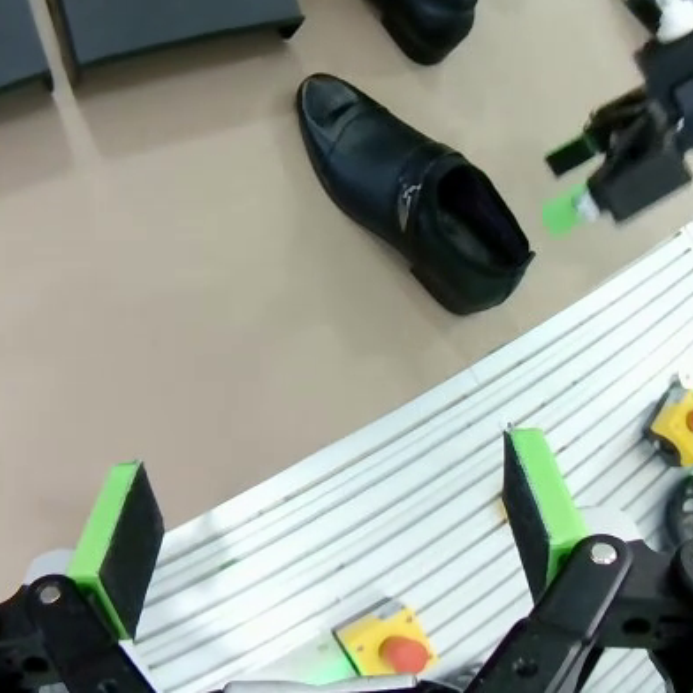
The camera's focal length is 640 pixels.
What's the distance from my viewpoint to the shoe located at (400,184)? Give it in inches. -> 21.0 inches
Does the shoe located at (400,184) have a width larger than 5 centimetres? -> yes
